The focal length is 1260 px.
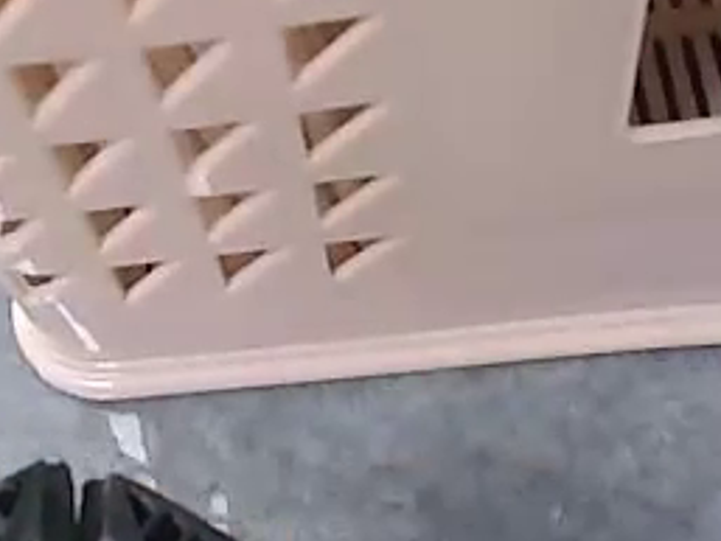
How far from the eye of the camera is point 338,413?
209 mm

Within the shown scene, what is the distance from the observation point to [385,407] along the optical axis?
0.685 ft

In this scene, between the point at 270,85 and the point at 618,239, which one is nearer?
the point at 270,85

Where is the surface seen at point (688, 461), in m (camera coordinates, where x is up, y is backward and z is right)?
(-0.029, -0.201, 0.049)

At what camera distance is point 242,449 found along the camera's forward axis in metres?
0.207

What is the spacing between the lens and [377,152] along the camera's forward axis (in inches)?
6.28

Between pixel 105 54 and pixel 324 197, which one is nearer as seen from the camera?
pixel 105 54

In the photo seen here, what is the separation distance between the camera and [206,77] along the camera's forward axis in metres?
0.143

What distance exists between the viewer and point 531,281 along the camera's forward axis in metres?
0.194

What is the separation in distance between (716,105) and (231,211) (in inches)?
2.75

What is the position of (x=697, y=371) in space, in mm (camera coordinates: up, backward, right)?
(-16, -208, 52)

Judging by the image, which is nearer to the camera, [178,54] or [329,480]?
[178,54]

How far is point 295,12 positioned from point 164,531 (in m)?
0.056

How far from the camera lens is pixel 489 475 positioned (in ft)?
0.662

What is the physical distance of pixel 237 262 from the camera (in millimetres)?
183

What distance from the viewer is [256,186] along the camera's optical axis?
0.163 m

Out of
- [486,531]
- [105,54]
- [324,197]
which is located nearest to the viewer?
[105,54]

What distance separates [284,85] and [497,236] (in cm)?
4.7

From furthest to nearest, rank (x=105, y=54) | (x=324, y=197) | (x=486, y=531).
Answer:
(x=486, y=531), (x=324, y=197), (x=105, y=54)

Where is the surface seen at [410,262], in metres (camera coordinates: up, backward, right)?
(0.001, -0.185, 0.007)

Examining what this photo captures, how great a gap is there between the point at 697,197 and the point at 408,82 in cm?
4.9

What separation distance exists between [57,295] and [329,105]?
0.197 ft

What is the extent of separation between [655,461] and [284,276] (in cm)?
6.4
